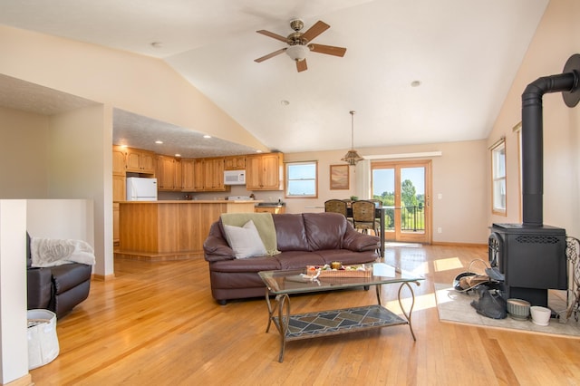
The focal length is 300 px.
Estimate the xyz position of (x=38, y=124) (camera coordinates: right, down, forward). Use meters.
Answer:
(-3.85, -1.05, 4.60)

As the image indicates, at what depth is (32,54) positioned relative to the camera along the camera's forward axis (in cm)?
332

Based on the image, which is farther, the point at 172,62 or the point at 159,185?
the point at 159,185

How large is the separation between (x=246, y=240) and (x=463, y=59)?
391 centimetres

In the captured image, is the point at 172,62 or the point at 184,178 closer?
the point at 172,62

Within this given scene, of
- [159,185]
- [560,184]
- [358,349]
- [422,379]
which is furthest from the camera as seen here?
[159,185]

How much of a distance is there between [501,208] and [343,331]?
4.82 meters

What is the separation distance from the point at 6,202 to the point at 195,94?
14.1ft

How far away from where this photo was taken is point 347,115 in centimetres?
603

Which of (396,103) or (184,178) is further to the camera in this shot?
(184,178)

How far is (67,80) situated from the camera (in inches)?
143

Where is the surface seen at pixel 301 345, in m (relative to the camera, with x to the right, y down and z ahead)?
(0.08, 1.13, 2.21)

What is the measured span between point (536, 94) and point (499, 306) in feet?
6.62

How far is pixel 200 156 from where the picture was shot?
8.36 m

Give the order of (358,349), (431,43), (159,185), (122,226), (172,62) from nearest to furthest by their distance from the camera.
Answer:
(358,349) < (431,43) < (172,62) < (122,226) < (159,185)

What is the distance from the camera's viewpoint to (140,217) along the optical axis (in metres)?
5.50

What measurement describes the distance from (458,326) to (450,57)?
3567 mm

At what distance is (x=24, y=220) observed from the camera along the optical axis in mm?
1836

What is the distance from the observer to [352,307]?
2848mm

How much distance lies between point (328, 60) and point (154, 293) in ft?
13.1

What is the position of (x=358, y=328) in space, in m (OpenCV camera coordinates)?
(0.50, 1.00, 2.21)

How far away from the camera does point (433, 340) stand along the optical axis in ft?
7.54

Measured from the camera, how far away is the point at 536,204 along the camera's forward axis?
2811 millimetres
